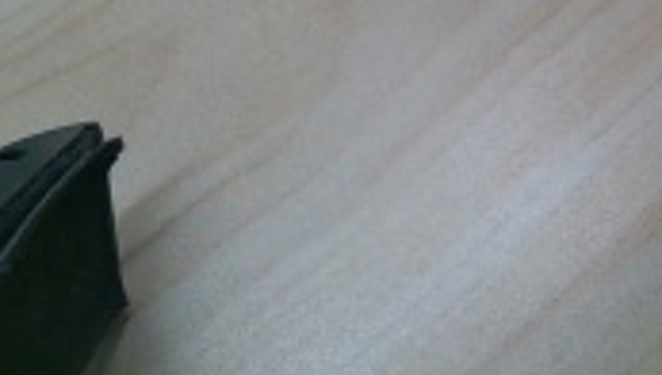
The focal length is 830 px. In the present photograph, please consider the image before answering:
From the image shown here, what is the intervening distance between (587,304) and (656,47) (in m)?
0.039

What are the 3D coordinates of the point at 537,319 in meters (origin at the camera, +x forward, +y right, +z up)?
(0.100, 0.025, -0.016)

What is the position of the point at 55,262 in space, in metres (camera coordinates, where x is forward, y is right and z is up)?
(0.077, -0.024, -0.006)

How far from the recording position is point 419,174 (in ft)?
0.356

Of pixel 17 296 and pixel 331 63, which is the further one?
pixel 331 63

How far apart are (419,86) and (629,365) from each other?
1.76 inches

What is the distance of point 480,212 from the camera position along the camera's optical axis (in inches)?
4.17

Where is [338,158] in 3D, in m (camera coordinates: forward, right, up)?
(0.110, 0.001, 0.004)

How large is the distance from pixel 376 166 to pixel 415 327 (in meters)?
0.021

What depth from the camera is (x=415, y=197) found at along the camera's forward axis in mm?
107

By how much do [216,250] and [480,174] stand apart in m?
0.035

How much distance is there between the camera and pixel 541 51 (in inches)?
4.50

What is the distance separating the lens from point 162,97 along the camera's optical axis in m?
0.115

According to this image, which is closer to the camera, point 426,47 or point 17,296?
point 17,296

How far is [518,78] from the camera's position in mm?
113

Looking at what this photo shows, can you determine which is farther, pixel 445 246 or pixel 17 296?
pixel 445 246

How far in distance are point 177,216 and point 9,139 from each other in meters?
0.026

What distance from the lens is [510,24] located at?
0.381ft

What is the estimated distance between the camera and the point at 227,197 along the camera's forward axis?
0.109 m

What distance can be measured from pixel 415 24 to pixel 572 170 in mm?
30

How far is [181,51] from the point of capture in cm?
11.7
